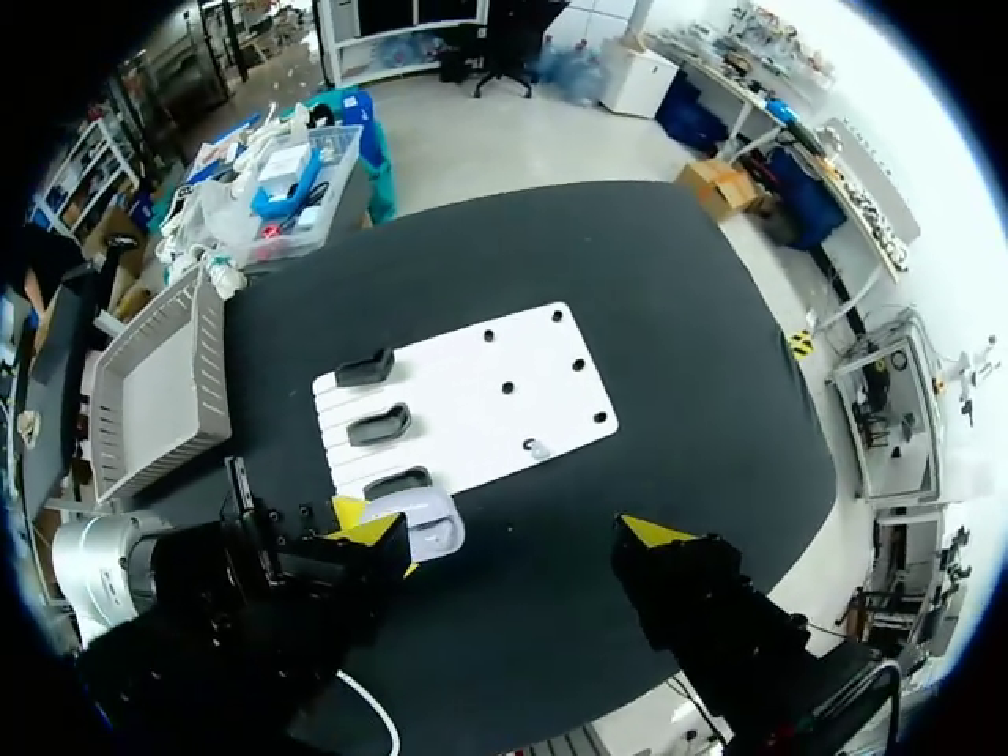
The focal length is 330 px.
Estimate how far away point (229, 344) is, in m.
0.325
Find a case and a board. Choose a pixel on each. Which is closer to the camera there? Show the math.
Case: pixel (429, 522), depth ≈ 15.5 cm
Board: pixel (474, 380), depth ≈ 33.8 cm
Depths: 15.5 < 33.8
Answer: case
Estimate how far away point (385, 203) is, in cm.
113.4
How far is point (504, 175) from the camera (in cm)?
146.4
